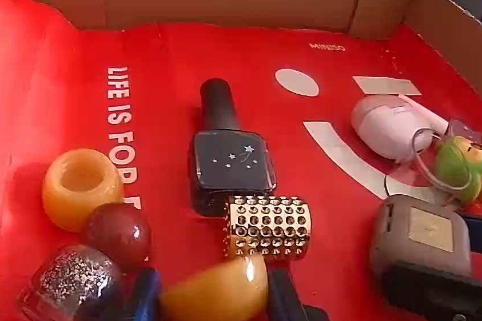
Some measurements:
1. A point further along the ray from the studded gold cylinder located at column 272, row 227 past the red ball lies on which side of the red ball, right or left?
left
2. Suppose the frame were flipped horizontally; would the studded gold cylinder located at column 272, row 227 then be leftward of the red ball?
yes
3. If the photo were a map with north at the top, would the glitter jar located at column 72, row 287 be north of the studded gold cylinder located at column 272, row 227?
no
